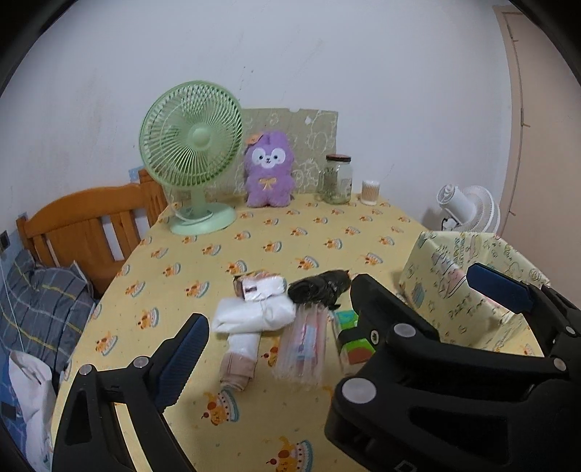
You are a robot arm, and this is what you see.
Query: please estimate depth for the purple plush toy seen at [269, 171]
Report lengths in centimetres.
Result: 56 centimetres.
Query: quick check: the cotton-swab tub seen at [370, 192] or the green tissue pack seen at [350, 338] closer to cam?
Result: The green tissue pack.
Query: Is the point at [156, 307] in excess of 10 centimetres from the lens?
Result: Yes.
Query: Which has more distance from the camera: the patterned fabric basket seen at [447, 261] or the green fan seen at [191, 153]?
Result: The green fan.
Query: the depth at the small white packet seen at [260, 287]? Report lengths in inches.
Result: 10 inches.
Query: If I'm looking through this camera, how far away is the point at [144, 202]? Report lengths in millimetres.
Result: 584 millimetres.
